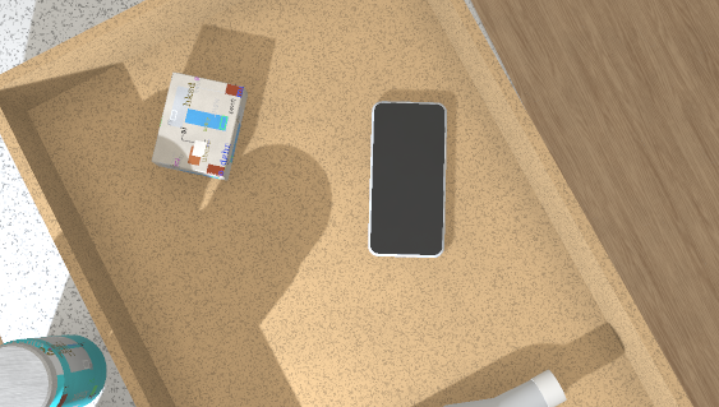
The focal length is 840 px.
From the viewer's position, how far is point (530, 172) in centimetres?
75.2

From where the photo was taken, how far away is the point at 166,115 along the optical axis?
757 millimetres

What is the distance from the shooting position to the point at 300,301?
2.501 ft

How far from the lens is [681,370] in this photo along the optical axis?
1530mm

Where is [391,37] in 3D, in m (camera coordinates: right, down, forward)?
(0.030, -0.156, 0.792)

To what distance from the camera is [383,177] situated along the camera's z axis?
76.7 centimetres

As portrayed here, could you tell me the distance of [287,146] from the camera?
780 millimetres

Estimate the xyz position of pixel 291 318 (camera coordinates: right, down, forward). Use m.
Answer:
(-0.061, 0.104, 0.761)

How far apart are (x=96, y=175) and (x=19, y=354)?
0.203 meters

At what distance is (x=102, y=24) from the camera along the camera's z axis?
2.368 feet

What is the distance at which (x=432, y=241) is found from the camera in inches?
29.90

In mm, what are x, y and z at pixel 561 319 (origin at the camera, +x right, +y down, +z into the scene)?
(183, 105, 758)

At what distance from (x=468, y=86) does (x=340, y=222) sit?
0.573ft

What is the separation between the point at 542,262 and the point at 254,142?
28.7 cm

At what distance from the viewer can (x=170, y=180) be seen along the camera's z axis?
2.551ft
